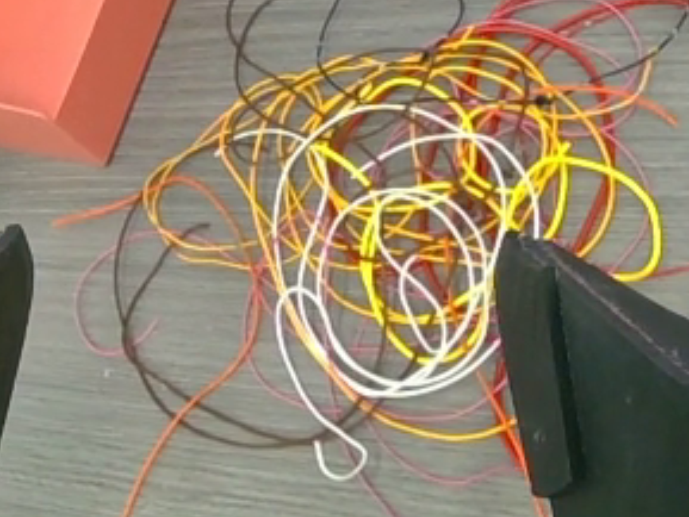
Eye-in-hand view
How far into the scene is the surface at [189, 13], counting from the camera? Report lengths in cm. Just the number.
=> 54.8
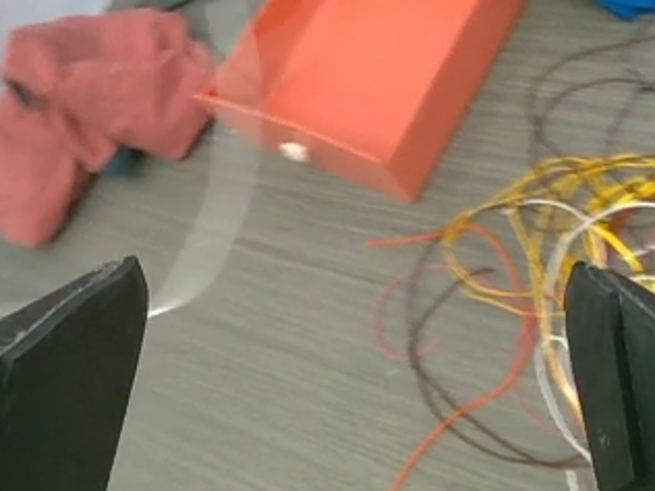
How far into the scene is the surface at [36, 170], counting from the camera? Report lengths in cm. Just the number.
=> 70.9
